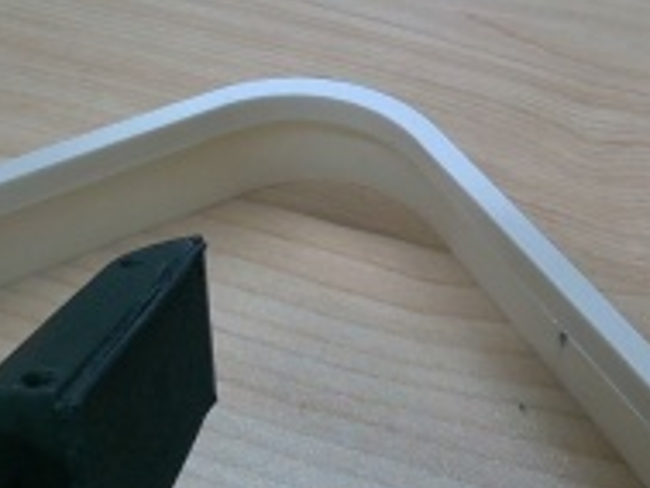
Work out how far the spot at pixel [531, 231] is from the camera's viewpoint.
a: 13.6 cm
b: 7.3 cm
a
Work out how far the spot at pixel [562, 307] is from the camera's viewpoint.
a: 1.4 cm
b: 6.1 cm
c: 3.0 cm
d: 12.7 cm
d
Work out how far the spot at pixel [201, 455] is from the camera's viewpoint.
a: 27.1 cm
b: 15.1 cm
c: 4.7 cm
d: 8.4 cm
b
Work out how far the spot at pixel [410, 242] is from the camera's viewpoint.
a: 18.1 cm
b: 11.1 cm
a
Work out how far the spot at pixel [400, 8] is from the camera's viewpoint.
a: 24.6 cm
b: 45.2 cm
a
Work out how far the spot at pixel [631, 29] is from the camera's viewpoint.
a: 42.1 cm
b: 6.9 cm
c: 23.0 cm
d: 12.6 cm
c
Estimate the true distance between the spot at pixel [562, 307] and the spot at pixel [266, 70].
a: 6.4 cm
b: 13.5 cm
b
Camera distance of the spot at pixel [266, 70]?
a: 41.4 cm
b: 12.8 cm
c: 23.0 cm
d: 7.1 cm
c
